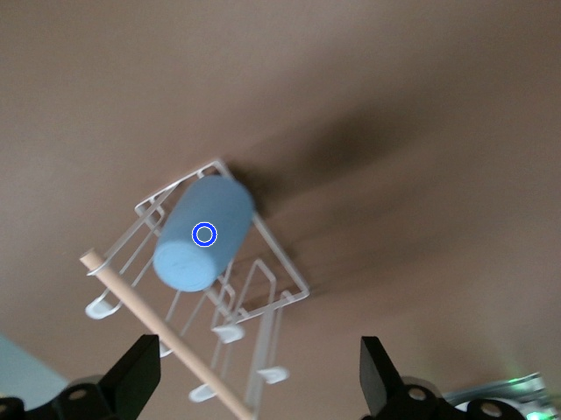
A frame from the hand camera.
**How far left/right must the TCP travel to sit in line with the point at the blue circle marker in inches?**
Left by 2.2 in.

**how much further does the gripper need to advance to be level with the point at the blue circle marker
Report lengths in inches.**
Roughly 4.9 in.

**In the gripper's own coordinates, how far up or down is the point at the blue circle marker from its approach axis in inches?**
Up by 1.4 in.

